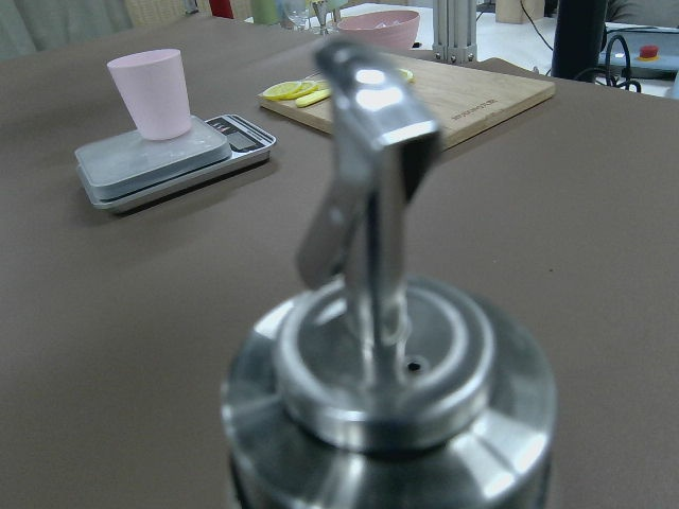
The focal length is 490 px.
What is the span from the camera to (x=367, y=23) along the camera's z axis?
1.28 metres

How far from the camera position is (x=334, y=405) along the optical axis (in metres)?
0.11

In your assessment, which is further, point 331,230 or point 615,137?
point 615,137

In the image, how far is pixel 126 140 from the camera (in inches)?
22.05

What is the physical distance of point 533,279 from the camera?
0.34 meters

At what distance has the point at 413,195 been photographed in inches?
3.95

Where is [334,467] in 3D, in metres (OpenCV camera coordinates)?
(-0.001, 0.046, 0.104)

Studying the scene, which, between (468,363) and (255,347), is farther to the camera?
(255,347)

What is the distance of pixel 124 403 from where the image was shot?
11.65 inches

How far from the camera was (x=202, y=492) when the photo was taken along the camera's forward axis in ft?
0.80

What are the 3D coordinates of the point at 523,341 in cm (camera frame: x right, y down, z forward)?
(4.9, 2.4, 13.2)

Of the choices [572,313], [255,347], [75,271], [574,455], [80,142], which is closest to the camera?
[255,347]

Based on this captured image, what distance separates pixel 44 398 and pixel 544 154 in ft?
1.52

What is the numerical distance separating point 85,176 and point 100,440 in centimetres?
31.8

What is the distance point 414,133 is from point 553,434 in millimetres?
210

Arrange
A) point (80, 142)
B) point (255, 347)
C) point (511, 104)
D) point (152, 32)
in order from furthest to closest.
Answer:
point (152, 32), point (80, 142), point (511, 104), point (255, 347)

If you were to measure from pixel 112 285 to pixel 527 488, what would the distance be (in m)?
0.37

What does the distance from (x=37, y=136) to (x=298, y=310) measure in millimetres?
802

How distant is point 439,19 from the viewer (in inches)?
29.04

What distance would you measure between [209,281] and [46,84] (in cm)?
93.2

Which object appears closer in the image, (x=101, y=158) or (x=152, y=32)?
(x=101, y=158)

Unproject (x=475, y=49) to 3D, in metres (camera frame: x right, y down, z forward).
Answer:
(0.202, -0.306, 0.735)

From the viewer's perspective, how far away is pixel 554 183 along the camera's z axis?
43.3cm
